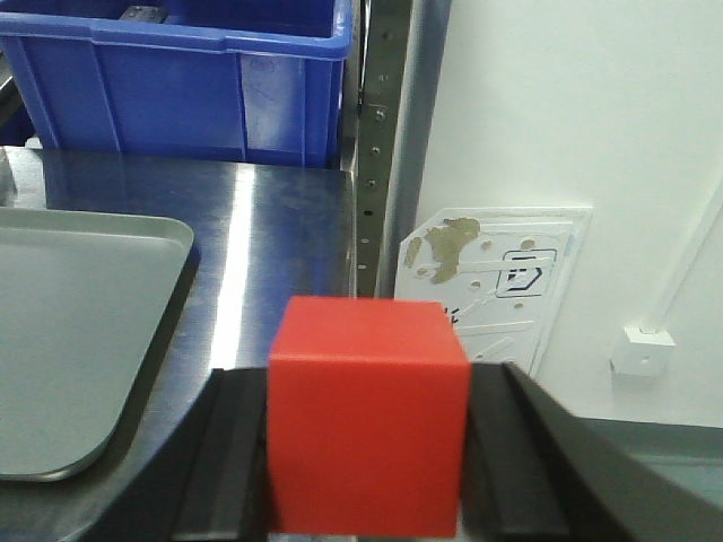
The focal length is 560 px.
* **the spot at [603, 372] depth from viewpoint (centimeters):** 112.7
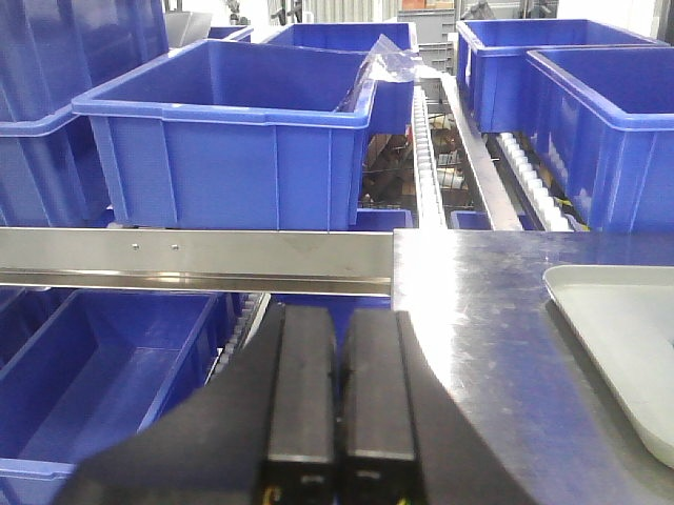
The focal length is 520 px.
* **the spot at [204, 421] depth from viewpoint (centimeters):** 7.6
